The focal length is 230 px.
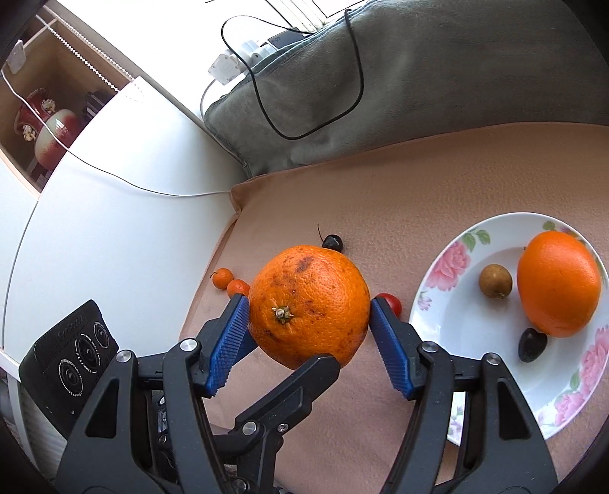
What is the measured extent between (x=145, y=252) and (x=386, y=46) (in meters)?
0.47

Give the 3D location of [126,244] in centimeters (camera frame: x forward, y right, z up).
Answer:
(32.2, -31.4, -0.7)

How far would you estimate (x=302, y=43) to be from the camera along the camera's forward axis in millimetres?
210

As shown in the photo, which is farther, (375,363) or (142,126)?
(142,126)

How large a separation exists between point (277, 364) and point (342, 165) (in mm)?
295

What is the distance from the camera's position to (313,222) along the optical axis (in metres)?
0.33

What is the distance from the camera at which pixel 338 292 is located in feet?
0.34

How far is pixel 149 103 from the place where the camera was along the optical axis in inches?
12.87

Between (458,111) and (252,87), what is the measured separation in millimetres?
284

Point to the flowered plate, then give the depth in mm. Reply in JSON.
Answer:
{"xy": [449, 262], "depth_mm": 161}

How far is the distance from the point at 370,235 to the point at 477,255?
0.13 m

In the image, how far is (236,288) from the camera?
0.31m

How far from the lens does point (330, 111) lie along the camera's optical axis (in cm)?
28.0

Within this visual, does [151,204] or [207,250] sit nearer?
[151,204]

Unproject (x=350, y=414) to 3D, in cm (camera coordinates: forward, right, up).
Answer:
(16.0, 3.8, -15.1)

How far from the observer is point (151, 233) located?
1.185ft

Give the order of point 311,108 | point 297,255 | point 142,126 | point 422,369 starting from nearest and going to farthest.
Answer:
point 422,369, point 297,255, point 311,108, point 142,126

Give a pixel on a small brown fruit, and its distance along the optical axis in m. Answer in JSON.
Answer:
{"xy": [495, 281], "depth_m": 0.128}

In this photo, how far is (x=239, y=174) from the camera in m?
0.50
